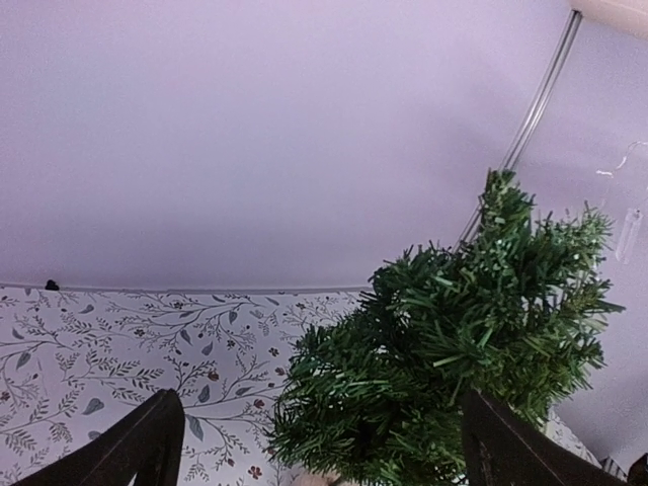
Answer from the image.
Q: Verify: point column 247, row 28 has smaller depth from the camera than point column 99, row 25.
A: no
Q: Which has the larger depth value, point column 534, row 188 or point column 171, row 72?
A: point column 534, row 188
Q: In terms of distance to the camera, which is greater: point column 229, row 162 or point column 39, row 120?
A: point column 229, row 162
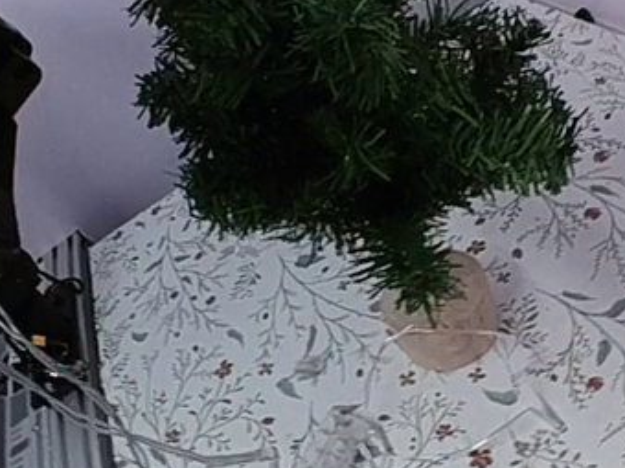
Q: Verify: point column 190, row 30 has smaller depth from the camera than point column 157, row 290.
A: yes
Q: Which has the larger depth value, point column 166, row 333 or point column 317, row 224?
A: point column 166, row 333
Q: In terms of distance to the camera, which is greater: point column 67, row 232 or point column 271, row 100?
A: point column 67, row 232
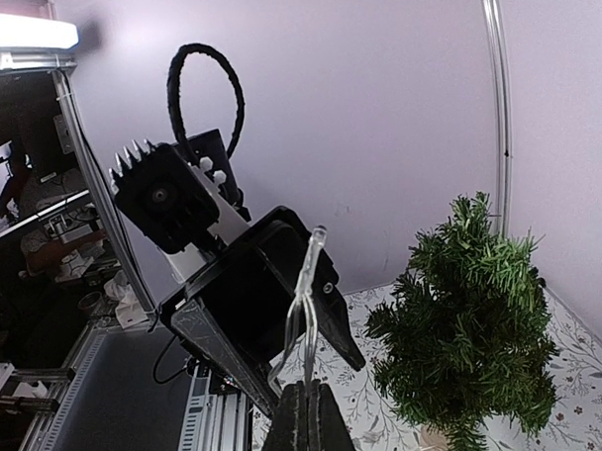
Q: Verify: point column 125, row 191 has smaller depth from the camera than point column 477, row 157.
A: yes
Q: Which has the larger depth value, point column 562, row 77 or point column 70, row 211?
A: point column 70, row 211
